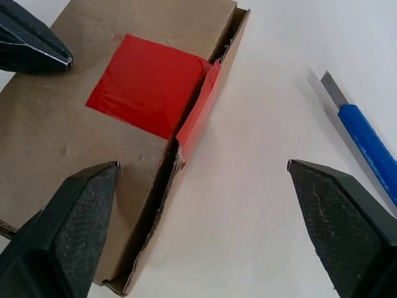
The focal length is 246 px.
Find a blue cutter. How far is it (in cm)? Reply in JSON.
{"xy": [366, 143], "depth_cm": 15.6}
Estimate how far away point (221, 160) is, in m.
0.160
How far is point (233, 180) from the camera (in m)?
0.155
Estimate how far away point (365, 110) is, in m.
0.165
